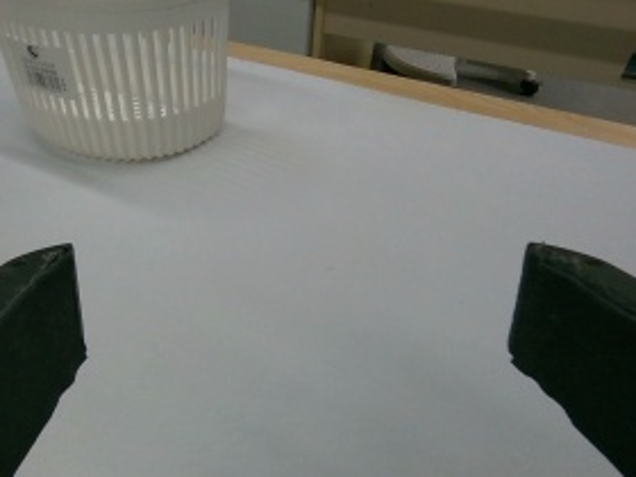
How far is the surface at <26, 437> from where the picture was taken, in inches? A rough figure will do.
roughly 3 inches
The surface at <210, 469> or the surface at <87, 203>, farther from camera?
the surface at <87, 203>
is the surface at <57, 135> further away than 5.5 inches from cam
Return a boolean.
true
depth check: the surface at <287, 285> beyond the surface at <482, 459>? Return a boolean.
true
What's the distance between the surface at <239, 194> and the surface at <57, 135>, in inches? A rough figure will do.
roughly 5 inches
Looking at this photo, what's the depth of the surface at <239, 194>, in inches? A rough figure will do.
roughly 11 inches
